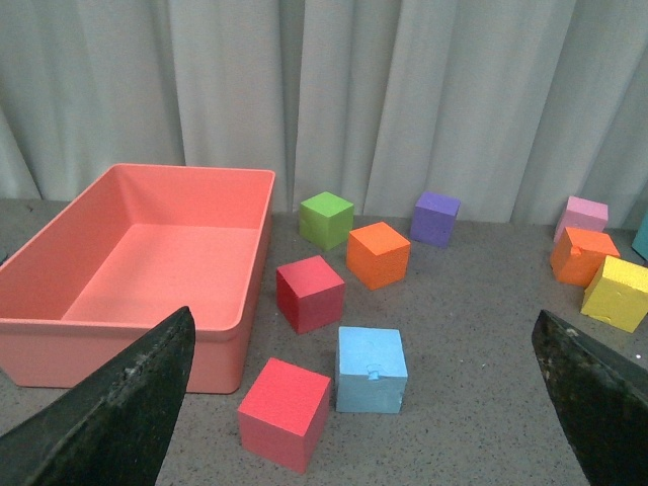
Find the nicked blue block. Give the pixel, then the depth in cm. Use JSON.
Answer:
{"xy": [371, 369], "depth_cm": 36.5}

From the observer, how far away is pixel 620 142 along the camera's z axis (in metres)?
0.66

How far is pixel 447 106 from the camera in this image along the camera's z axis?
625 millimetres

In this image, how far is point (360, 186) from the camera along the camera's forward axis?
2.328 feet

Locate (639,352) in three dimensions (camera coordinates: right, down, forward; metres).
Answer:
(0.381, 0.125, 0.482)

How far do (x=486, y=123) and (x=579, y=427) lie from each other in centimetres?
62.0

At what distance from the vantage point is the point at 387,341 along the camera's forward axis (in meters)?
0.39

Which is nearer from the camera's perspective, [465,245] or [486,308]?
[486,308]

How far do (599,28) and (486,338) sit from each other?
0.46 meters

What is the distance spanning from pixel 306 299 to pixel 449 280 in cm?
23.8

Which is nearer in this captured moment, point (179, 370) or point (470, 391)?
point (179, 370)

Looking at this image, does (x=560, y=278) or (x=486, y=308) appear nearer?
(x=486, y=308)

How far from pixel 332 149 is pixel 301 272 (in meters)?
0.26

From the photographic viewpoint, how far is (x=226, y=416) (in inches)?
14.95

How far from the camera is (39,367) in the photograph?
1.214 feet

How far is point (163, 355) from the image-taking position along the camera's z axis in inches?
3.17

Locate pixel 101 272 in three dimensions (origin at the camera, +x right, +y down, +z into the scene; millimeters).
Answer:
(-302, 33, 548)

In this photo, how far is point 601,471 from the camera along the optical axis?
0.08 meters
